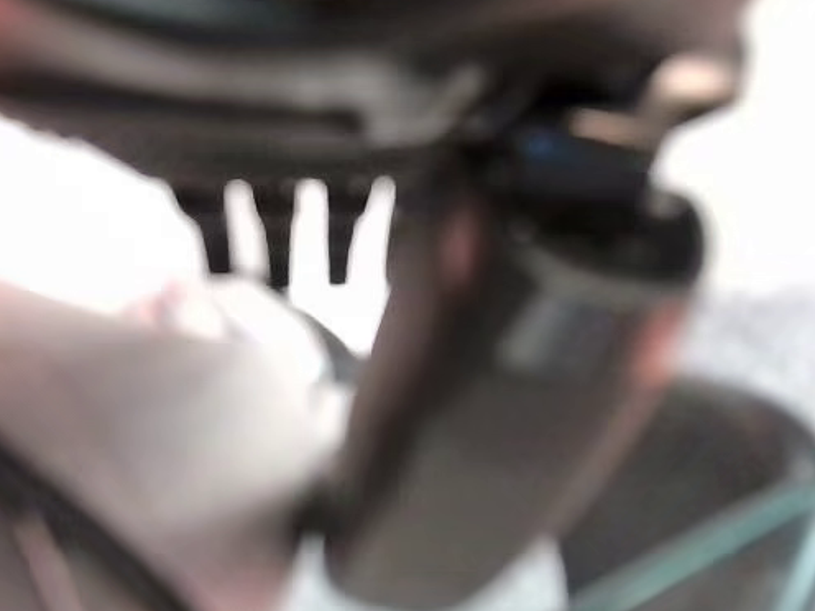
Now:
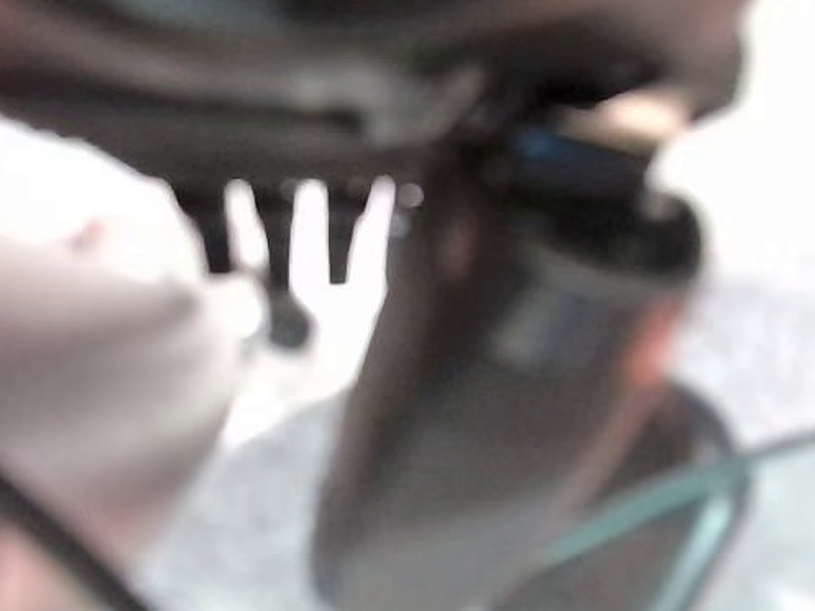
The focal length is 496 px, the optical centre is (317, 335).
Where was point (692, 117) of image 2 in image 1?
on the gripper
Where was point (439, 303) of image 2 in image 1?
on the gripper
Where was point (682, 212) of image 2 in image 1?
on the gripper
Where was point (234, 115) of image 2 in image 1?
on the gripper
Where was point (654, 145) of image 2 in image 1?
on the gripper
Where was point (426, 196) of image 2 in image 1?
on the gripper
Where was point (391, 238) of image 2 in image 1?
on the gripper
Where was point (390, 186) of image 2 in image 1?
on the gripper
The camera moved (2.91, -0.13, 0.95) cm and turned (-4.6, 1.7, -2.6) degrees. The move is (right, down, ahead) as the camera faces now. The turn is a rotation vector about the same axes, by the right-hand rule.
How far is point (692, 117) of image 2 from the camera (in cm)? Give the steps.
Match in image 1: it moves with the camera, so can't triangulate
Depth: about 5.0 cm
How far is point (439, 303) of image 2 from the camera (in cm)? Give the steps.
Match in image 1: it moves with the camera, so can't triangulate
Depth: about 5.7 cm
